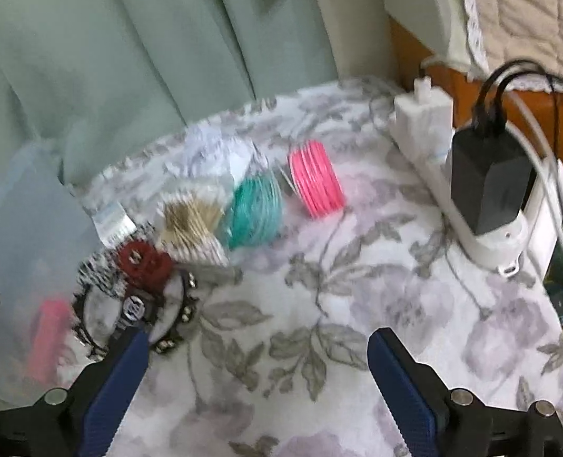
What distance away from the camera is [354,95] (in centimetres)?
41.2

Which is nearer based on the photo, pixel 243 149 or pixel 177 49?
pixel 243 149

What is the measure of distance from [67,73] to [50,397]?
47.9cm

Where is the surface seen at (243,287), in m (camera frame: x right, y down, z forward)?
(-0.032, 0.049, 0.266)

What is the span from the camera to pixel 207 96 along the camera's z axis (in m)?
0.442

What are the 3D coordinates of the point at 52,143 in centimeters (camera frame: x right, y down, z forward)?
(-43.7, -17.0, 49.5)

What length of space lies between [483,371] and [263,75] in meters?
0.438

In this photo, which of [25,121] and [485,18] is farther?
[25,121]

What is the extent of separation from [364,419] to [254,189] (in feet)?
0.620

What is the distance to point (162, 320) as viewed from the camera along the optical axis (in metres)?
0.269

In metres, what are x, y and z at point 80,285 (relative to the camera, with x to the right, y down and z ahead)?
(-0.250, 0.070, 0.343)

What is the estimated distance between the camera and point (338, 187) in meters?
0.253

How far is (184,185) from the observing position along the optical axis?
0.267 meters

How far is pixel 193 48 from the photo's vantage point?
37.3 cm

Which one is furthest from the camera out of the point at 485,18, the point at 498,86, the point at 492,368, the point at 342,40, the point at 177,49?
the point at 342,40

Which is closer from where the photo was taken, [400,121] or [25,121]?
[400,121]

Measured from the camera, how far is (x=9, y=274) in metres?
0.237

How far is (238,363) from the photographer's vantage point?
8.69 inches

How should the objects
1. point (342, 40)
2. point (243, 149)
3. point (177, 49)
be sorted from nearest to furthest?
1. point (243, 149)
2. point (177, 49)
3. point (342, 40)

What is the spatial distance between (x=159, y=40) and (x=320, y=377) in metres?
0.423

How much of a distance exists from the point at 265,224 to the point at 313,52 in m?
0.304

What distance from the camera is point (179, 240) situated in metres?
0.267

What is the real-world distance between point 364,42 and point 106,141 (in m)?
0.442
